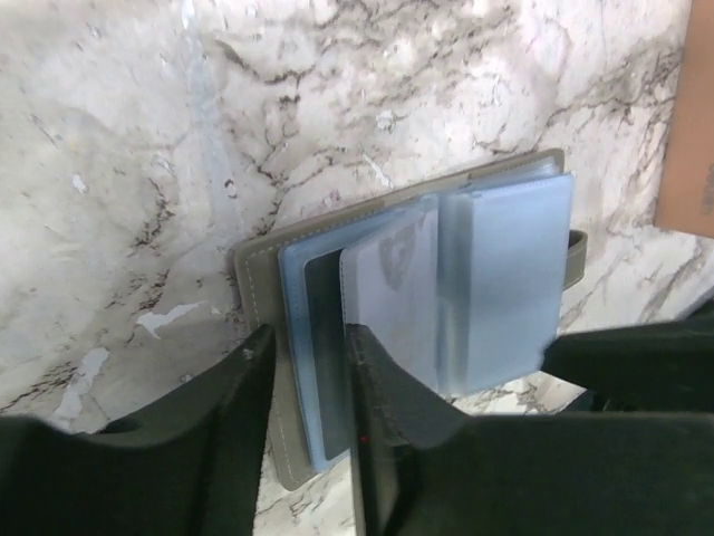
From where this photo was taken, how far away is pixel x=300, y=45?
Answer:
Approximately 5.6 in.
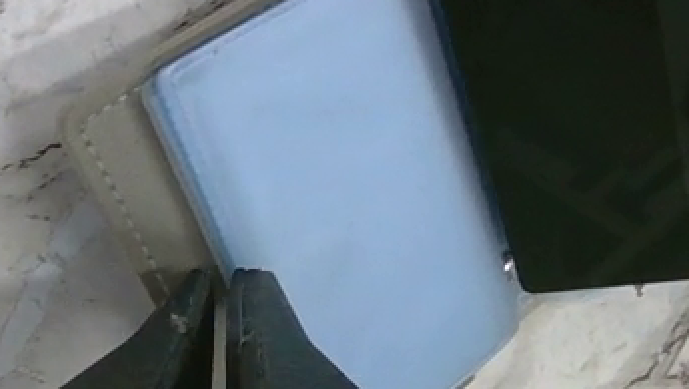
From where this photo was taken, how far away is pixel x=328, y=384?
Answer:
Approximately 3.7 in.
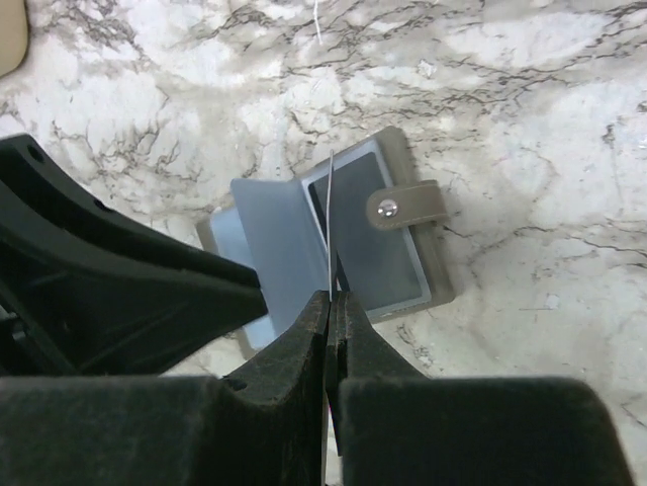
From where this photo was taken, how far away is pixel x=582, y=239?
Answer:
Approximately 8.1 in.
